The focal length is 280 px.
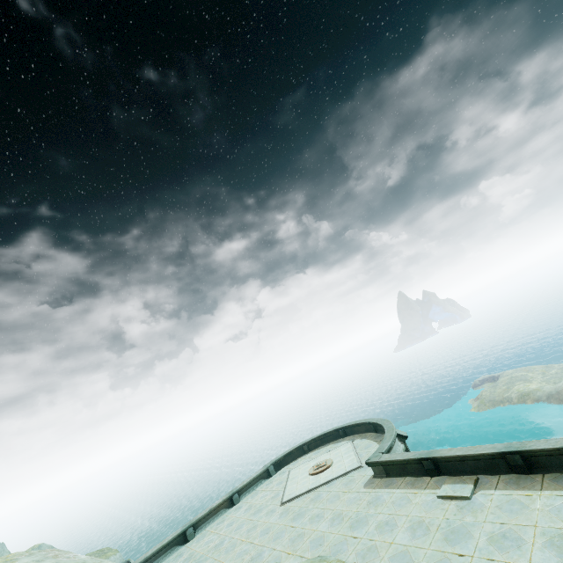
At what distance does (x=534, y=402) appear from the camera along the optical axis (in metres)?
38.6

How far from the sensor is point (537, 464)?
10531mm

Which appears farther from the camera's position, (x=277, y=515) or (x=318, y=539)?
(x=277, y=515)

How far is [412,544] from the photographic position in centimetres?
995

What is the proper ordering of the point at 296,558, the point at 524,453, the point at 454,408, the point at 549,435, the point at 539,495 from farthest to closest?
the point at 454,408, the point at 549,435, the point at 296,558, the point at 524,453, the point at 539,495

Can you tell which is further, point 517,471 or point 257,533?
point 257,533

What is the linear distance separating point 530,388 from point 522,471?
41.5m

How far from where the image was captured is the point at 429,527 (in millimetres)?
10359

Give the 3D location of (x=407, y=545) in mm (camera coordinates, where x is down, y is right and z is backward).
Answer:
(9391, 4484, -10000)

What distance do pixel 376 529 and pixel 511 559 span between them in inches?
201

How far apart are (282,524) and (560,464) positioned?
516 inches

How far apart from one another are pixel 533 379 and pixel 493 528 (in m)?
47.1

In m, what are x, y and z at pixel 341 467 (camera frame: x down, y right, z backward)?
(12.46, 4.04, -18.86)

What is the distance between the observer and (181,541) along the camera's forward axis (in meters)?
18.8

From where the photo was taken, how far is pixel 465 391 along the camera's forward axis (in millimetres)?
76125

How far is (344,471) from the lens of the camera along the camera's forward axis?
1800cm

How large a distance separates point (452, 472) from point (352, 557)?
5.75 metres

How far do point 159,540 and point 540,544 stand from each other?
101 meters

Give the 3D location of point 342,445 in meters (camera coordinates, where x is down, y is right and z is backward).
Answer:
(13.39, 4.99, -22.97)

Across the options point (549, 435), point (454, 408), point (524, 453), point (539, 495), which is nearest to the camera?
point (539, 495)

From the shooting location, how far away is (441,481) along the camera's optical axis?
12.7 metres

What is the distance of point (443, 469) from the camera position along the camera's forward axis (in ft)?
42.8

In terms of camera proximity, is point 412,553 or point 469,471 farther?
point 469,471
